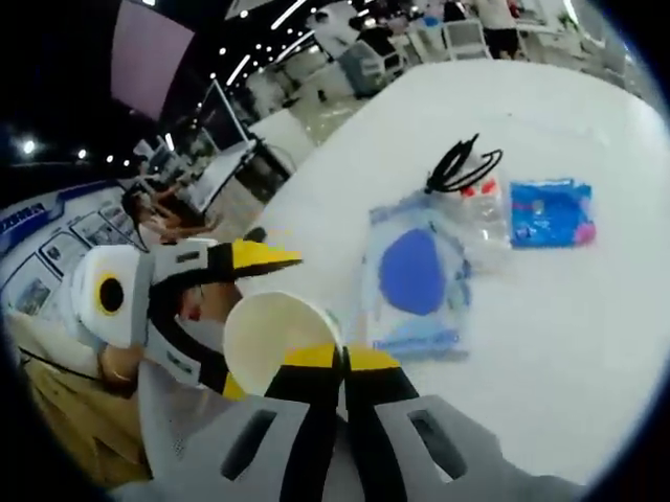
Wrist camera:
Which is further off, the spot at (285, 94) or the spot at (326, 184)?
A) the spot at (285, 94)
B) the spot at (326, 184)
A)
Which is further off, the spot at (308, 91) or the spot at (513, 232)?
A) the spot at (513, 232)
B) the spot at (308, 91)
B)
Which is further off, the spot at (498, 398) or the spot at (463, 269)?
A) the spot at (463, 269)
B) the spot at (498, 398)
A)
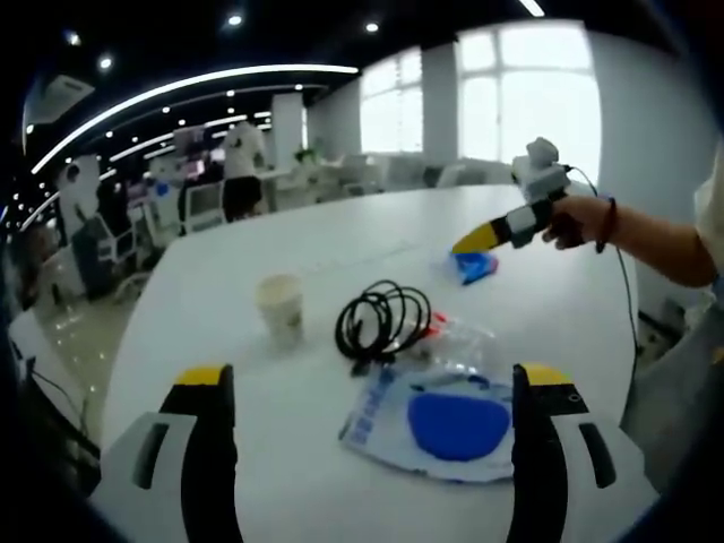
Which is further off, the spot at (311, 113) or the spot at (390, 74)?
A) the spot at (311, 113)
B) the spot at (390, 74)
A)
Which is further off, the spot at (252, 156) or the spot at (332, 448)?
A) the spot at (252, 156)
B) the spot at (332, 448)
A)
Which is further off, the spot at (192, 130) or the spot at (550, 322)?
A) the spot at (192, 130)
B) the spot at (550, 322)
A)
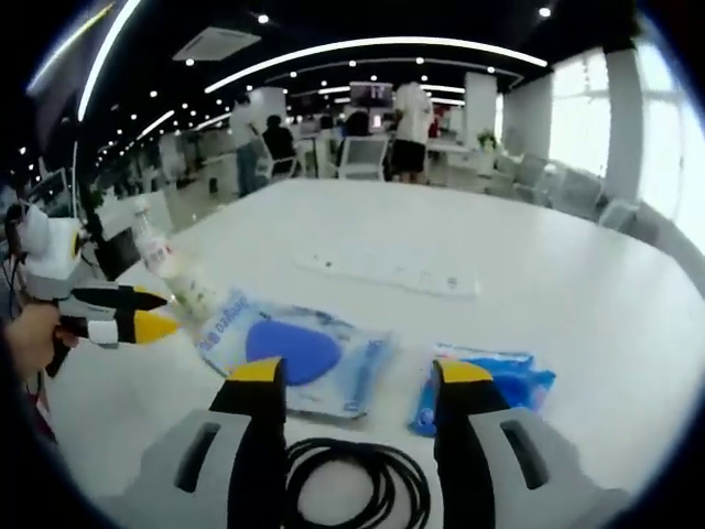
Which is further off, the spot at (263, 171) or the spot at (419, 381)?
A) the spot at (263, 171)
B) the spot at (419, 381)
A)
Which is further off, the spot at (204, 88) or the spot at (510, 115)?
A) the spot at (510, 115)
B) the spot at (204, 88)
A)
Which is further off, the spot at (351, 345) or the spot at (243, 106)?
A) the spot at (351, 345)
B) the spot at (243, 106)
B)
